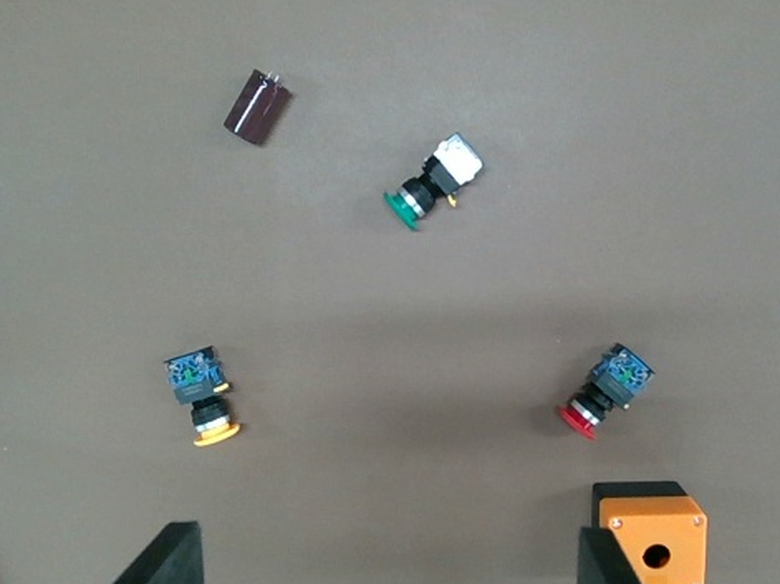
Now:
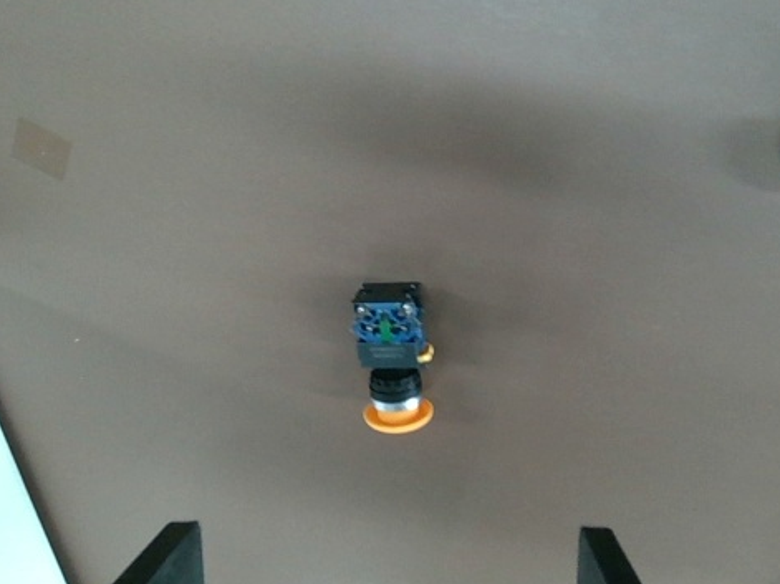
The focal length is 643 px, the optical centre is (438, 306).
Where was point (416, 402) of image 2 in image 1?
[224, 420]
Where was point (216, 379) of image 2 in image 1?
[102, 451]
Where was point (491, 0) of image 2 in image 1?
[201, 174]
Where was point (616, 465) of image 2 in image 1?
[380, 439]
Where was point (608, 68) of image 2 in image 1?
[275, 191]
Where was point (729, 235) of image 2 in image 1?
[381, 265]
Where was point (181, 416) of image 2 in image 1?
[84, 486]
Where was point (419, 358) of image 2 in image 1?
[215, 389]
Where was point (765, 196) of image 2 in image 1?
[390, 236]
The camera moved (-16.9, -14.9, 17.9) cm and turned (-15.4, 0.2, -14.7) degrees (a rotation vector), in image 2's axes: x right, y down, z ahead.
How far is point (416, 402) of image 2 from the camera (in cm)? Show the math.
Same point in image 1: (224, 420)
Lens distortion: small
Without the rotation = (224, 420) rotated by (15.4, -0.2, 14.7) degrees = (222, 189)
Parallax in y = 189 - 402 = -213 px
Pixels from centre = 189 - 306 = -117 px
Depth = (focal length * move down - pixels from centre * move ahead) / parallax = (643 * (-14.9) - (-117) * 17.9) / (-213) = (-9580.7 - (-2094.3)) / (-213) = -7486.4 / (-213) = 35.1 cm
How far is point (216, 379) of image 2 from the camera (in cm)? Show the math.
Same point in image 1: (102, 451)
Lens distortion: small
Without the rotation = (102, 451) rotated by (15.4, -0.2, 14.7) degrees = (98, 188)
Parallax in y = 188 - 379 = -191 px
Pixels from centre = 188 - 306 = -118 px
Depth = (focal length * move down - pixels from centre * move ahead) / parallax = (643 * (-14.9) - (-118) * 17.9) / (-191) = (-9580.7 - (-2112.2)) / (-191) = -7468.5 / (-191) = 39.1 cm
